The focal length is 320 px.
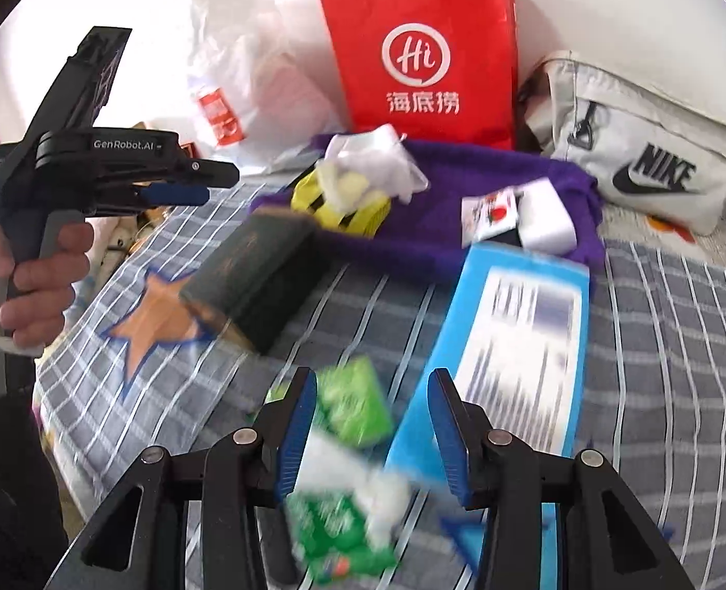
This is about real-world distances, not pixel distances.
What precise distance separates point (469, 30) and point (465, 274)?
0.949 ft

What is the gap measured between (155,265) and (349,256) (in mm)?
292

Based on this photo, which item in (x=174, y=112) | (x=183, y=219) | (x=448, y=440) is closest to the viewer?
(x=448, y=440)

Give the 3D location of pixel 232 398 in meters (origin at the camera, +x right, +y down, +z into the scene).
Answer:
(-0.105, 0.083, 0.231)

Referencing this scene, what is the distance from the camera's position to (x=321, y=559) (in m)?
0.142

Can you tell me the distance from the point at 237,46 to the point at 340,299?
0.352 meters

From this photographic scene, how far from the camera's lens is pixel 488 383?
0.482 feet

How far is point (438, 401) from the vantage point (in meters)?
0.106

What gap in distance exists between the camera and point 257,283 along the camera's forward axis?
0.228 meters

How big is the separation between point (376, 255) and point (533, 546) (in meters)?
0.245

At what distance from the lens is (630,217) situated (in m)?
0.282

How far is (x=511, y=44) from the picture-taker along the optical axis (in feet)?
0.804

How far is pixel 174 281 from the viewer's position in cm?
34.4

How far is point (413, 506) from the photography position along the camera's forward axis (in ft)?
0.525

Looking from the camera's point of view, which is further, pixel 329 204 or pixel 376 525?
pixel 329 204

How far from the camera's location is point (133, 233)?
956 mm

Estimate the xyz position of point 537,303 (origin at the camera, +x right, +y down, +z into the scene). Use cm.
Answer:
(10.3, 0.5, 16.9)

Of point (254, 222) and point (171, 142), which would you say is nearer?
point (171, 142)

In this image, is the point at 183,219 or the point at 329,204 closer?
the point at 329,204

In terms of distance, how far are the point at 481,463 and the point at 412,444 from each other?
7.6 cm

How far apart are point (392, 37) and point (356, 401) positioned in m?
0.390

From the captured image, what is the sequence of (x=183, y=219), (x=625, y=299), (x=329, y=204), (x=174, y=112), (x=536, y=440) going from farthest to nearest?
1. (x=174, y=112)
2. (x=183, y=219)
3. (x=329, y=204)
4. (x=625, y=299)
5. (x=536, y=440)

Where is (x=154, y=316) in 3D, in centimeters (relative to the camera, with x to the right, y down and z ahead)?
(-24.0, 2.5, 31.1)
